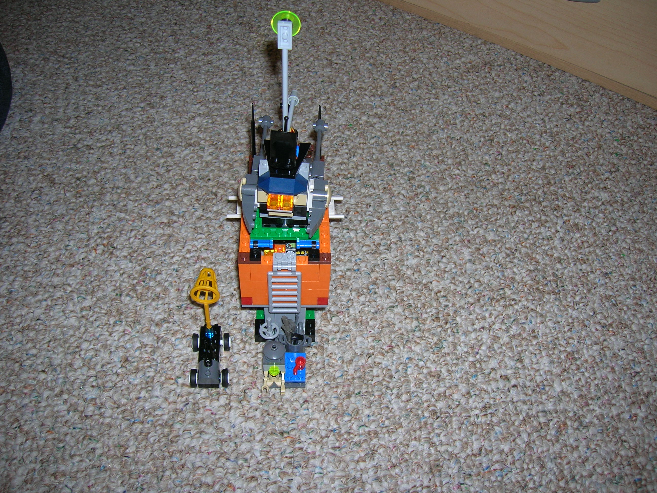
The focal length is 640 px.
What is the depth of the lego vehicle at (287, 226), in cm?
46.2
